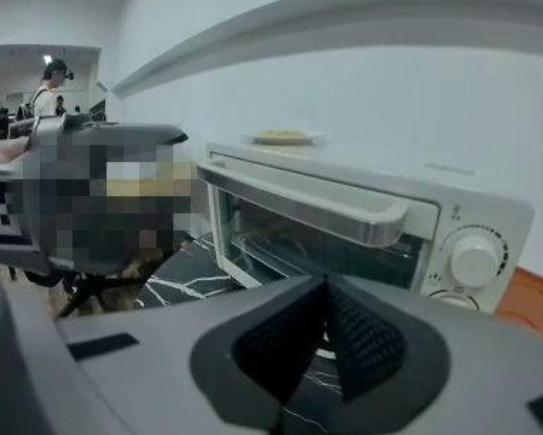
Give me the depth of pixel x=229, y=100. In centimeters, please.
approximately 105.8 cm
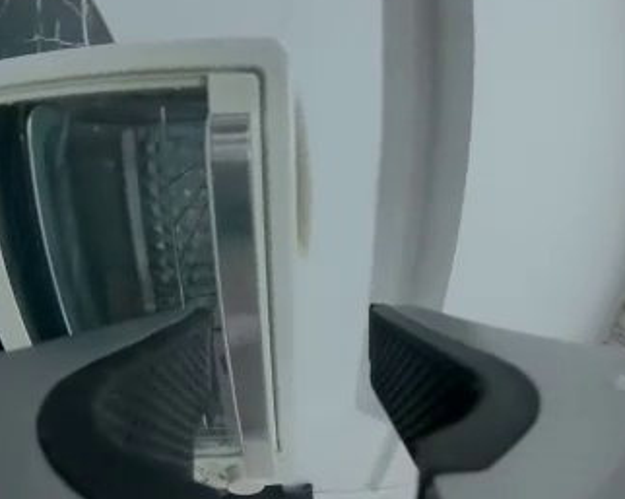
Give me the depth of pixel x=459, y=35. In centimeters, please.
approximately 53.4 cm
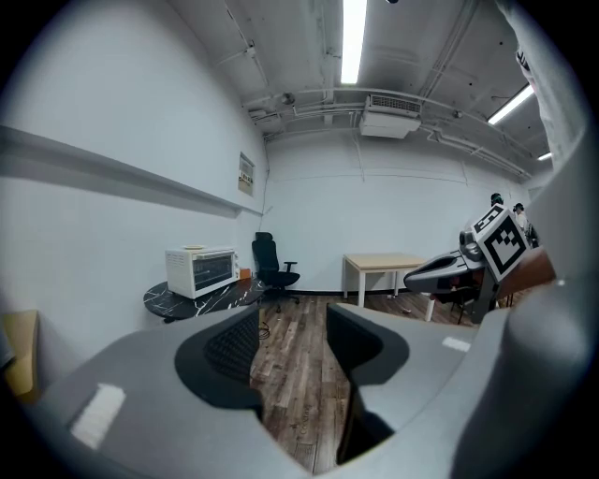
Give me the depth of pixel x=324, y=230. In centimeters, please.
approximately 237.4 cm
